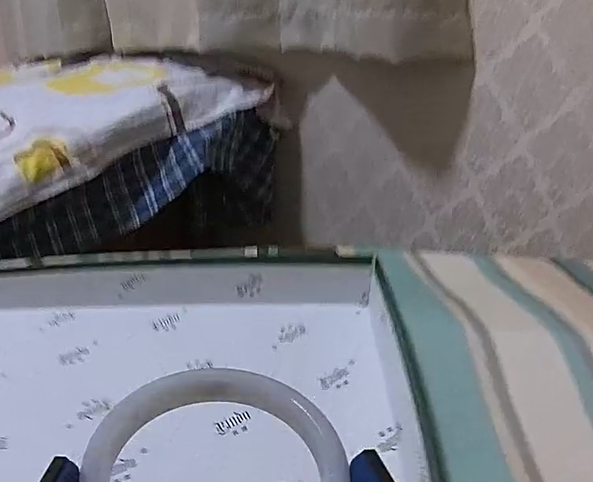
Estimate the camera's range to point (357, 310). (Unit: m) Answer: around 0.295 m
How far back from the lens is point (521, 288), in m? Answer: around 0.359 m
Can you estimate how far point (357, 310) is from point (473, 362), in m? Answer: around 0.078 m
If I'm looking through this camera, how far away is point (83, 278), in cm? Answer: around 28.4 cm
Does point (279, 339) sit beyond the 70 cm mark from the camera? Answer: no
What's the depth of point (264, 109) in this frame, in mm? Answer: around 889 mm
